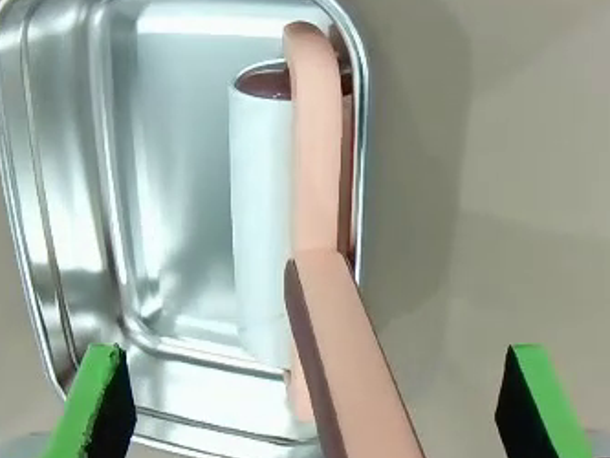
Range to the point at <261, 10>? about 22.6cm
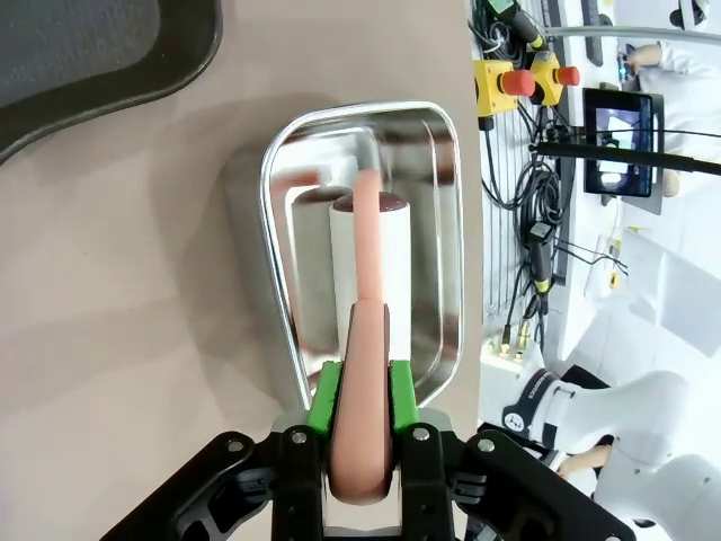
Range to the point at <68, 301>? about 15.0cm
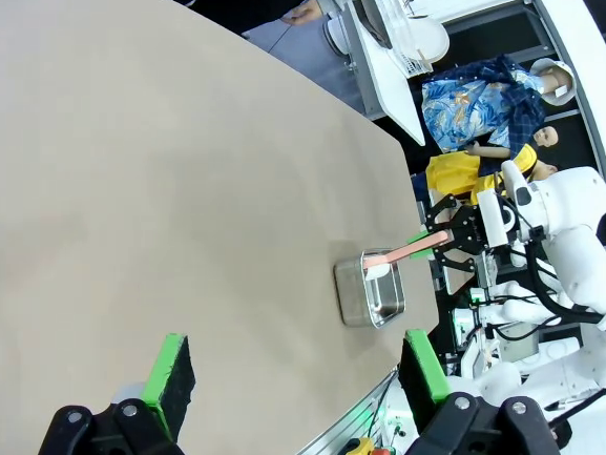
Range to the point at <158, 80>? about 37.4cm
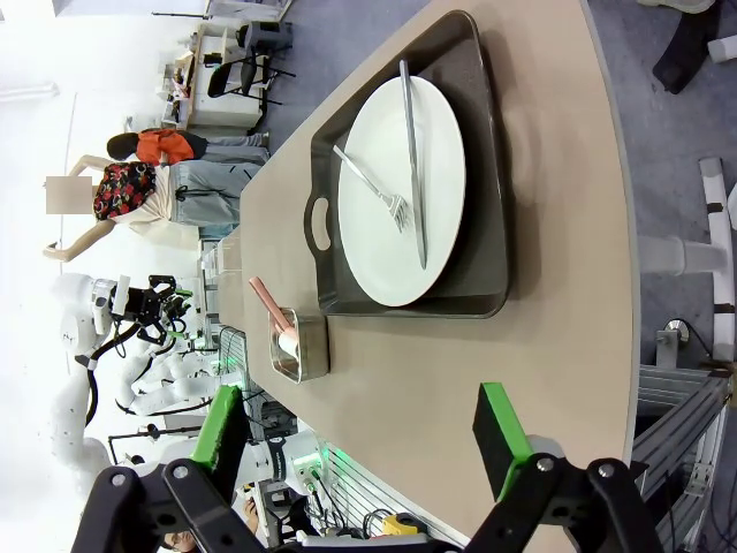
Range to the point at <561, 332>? about 29.9cm
